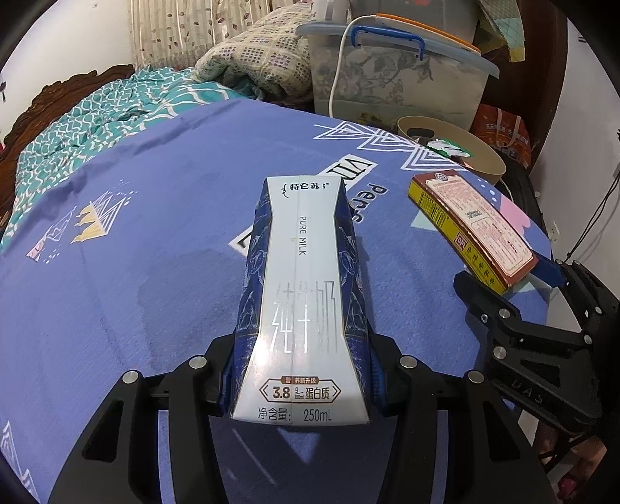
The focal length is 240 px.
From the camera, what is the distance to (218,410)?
0.202 feet

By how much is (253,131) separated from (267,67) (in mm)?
316

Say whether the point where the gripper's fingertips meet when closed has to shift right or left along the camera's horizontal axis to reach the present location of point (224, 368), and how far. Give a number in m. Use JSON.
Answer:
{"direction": "left", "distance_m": 0.028}

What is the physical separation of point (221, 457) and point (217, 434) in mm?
13

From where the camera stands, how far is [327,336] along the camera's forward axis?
7.7cm

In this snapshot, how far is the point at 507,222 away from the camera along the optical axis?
0.140 metres

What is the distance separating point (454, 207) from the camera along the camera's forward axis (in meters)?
0.152

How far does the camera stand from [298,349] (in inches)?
2.94

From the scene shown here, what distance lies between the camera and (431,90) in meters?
0.342

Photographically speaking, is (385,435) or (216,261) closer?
(385,435)

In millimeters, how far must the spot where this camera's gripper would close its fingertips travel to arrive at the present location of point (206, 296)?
61

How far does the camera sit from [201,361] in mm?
74

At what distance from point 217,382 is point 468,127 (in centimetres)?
61.3

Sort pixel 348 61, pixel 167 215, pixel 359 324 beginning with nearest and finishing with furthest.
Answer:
pixel 359 324 < pixel 167 215 < pixel 348 61

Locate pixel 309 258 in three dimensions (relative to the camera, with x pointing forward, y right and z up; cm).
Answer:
(9.4, 0.2, 0.1)

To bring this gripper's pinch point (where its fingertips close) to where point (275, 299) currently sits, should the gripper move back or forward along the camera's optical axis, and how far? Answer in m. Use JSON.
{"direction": "back", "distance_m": 0.046}

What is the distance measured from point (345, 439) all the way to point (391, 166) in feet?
0.789

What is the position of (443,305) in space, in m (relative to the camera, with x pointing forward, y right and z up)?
(0.127, 0.087, -0.028)

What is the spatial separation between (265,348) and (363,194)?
16.0 centimetres

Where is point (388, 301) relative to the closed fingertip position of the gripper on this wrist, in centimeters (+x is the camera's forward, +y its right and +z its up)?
(0.2, 5.0, 1.1)

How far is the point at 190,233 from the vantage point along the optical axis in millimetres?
173

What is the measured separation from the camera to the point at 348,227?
0.106m

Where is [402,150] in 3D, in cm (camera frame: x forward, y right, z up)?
(24.5, 11.8, 13.1)

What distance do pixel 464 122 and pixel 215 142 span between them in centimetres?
50.4

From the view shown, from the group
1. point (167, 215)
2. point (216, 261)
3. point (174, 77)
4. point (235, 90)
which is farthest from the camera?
point (174, 77)

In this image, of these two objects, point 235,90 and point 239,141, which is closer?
point 239,141

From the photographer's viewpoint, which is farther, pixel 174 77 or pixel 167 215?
pixel 174 77
